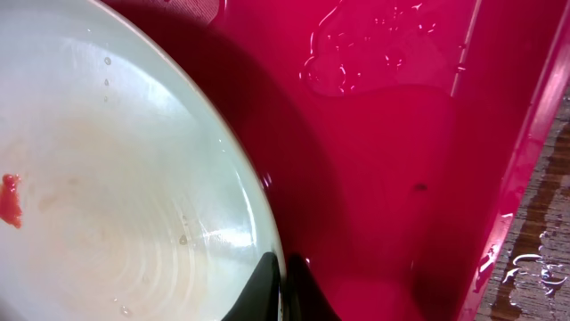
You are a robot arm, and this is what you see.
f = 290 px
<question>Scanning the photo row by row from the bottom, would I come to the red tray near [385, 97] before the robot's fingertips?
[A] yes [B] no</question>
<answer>B</answer>
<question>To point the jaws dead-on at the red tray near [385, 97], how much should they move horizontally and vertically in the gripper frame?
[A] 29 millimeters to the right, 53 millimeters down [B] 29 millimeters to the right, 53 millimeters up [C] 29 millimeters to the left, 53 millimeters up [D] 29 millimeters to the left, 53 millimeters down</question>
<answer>B</answer>
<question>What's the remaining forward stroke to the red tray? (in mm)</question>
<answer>8 millimeters</answer>
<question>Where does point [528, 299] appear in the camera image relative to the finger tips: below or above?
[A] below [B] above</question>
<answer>A</answer>
